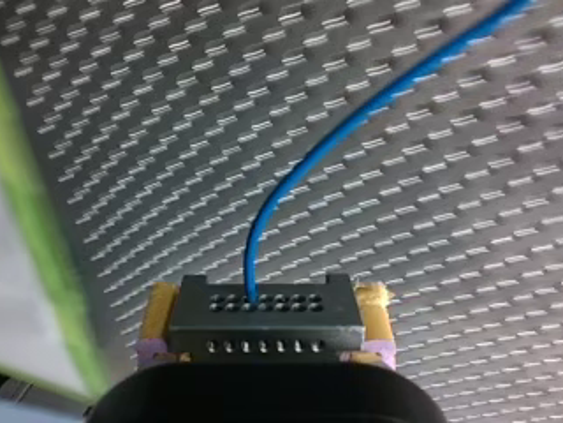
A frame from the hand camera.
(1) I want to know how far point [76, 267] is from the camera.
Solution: 0.438 m
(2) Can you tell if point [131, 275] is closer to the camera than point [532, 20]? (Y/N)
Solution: N
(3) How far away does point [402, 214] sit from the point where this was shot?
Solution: 0.298 m
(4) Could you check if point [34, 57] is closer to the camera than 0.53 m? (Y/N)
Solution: Y
